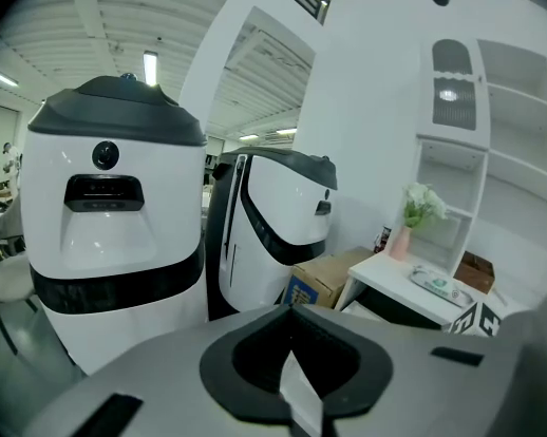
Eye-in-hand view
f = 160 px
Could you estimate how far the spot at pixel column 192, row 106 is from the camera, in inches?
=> Somewhere near 32.5 in.
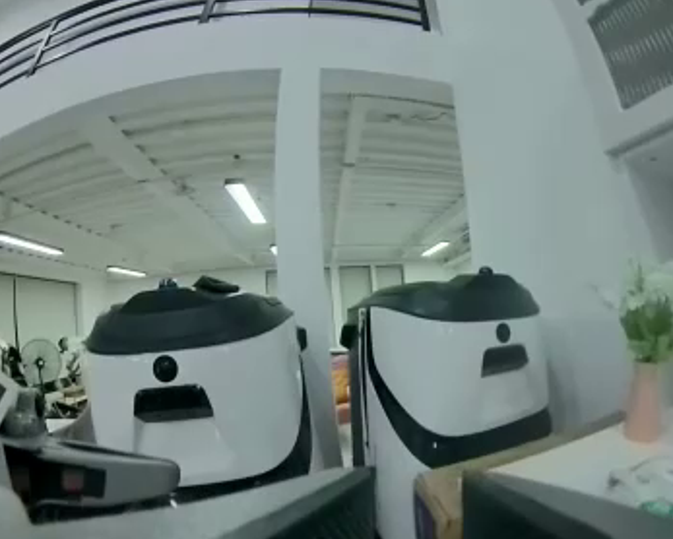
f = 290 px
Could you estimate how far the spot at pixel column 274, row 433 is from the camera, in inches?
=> Somewhere near 23.0 in.
